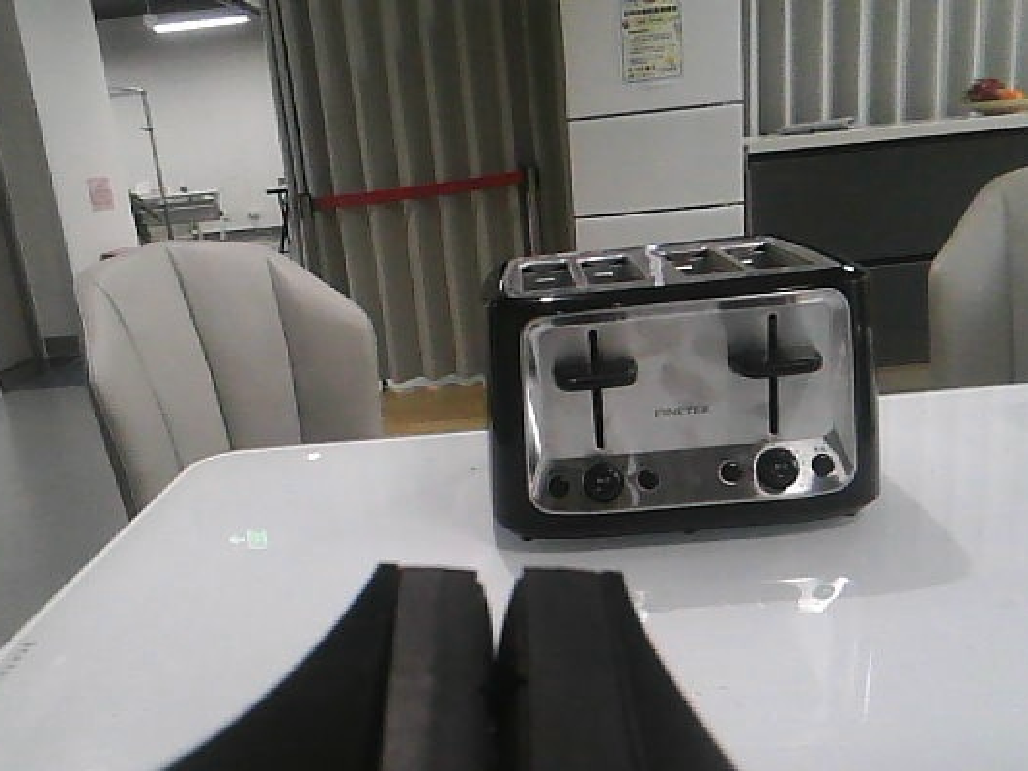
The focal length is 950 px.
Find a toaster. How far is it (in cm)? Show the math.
Location: (683, 387)
Edge pixels: (489, 400), (872, 371)
Size in pixels = √((872 - 489)² + (400 - 371)²) = 384 px
Actual size ≈ 24.7 cm
Distance = focal length × actual size / size in pixels = 950 × 24.7 / 384 = 61.1 cm
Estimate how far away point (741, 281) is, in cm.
60.5
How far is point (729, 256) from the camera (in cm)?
73.7
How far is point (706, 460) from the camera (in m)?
0.63
